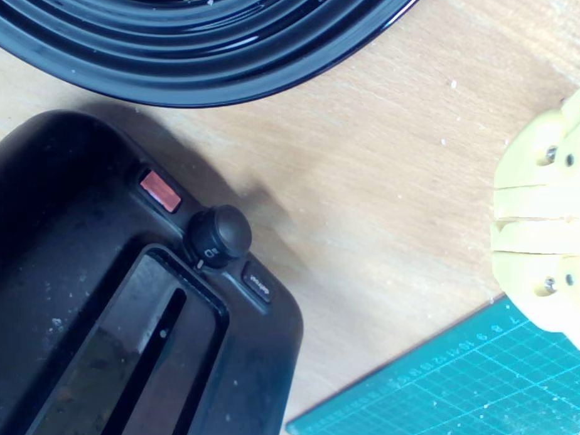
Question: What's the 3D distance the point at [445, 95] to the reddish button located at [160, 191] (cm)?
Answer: around 16.9 centimetres

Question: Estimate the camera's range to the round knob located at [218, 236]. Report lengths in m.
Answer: around 0.276 metres

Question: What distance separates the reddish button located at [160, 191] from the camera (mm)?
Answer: around 278 millimetres

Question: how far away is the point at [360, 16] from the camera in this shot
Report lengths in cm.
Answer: around 22.4 centimetres

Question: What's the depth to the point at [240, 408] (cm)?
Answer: around 26.9 centimetres

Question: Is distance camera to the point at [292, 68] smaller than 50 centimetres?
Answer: yes

